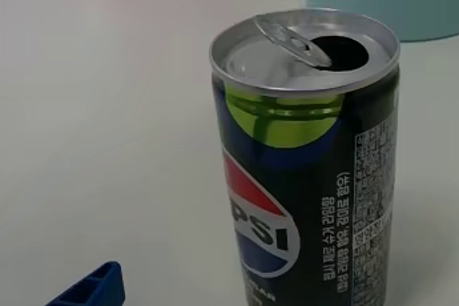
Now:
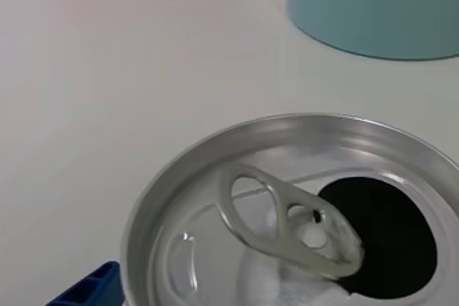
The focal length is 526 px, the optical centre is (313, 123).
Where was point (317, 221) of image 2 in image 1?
[307, 49]
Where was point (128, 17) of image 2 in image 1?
[176, 19]
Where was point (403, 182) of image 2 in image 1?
[353, 36]
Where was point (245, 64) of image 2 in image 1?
hidden
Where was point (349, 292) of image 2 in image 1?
[322, 70]
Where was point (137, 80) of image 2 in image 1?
[187, 61]
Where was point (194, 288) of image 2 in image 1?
[248, 68]
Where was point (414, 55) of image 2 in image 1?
[408, 37]
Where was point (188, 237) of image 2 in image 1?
[243, 54]
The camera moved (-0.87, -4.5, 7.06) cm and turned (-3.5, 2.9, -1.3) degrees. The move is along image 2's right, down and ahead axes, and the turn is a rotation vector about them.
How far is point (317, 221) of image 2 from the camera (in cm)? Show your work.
Same point in image 1: (307, 49)
Lens distortion: small
Corrected for the turn = (307, 49) rotated by (3.5, -2.9, 1.3) degrees = (282, 15)
Shift in y = 15 − 221 = -206 px
Pixels from centre = 15 − 123 = -108 px
Depth = (focal length × move down − pixels from centre × move ahead) ÷ shift = (526 × (-4.5) − (-108) × 7.06) ÷ (-206) = (-2367 − (-762.48)) ÷ (-206) = -1604.52 ÷ (-206) = 7.8 cm
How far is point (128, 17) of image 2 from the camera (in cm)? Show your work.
Same point in image 1: (176, 19)
Lens distortion: small
Corrected for the turn = (176, 19) rotated by (3.5, -2.9, 1.3) degrees = (148, -20)
Shift in y = -20 − 17 = -37 px
Pixels from centre = -20 − 123 = -143 px
Depth = (focal length × move down − pixels from centre × move ahead) ÷ shift = (526 × (-4.5) − (-143) × 7.06) ÷ (-37) = (-2367 − (-1009.58)) ÷ (-37) = -1357.42 ÷ (-37) = 36.7 cm
